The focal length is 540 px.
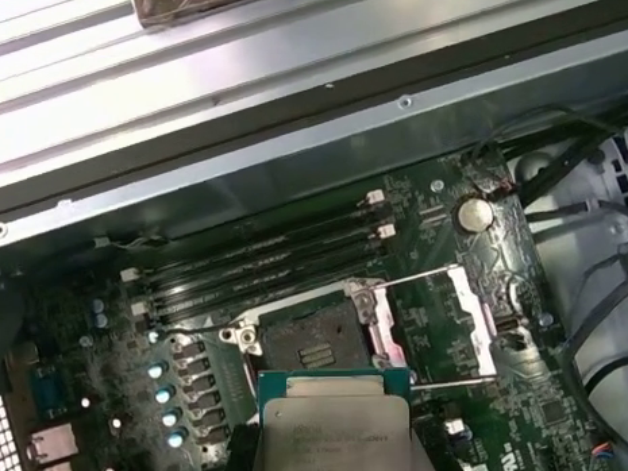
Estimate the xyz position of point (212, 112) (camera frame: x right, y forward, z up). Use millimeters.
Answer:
(-66, 352, 81)

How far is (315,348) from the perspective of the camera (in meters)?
0.312

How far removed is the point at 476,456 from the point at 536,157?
186 mm

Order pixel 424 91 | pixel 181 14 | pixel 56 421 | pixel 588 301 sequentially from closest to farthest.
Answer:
1. pixel 424 91
2. pixel 56 421
3. pixel 588 301
4. pixel 181 14

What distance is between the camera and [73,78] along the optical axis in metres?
0.356

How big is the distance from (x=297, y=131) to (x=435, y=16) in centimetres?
22.5

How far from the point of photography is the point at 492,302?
316mm

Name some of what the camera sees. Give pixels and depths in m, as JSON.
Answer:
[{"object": "small pale silver-beige square cpu", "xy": [331, 464], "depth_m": 0.154}]

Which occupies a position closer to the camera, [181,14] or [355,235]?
[355,235]

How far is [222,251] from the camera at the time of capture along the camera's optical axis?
31.8 centimetres

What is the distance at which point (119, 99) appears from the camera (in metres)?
0.353

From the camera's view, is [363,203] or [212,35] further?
[212,35]

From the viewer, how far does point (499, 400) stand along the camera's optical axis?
0.312 metres

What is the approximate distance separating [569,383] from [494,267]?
0.076 meters

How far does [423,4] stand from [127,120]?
20.9 cm

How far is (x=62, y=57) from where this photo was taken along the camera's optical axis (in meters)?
0.358

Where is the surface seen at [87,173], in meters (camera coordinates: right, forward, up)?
(-0.074, 0.173, 0.020)

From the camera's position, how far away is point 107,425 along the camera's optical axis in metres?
0.310
